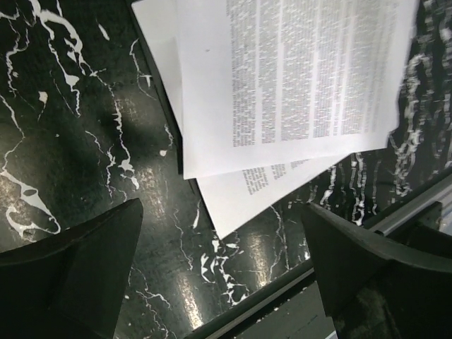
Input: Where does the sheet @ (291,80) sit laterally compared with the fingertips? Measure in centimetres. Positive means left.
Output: -6.5
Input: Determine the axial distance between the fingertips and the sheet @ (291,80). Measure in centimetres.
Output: 16.5
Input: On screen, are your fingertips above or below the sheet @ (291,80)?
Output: below
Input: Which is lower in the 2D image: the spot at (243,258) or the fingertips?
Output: the spot at (243,258)
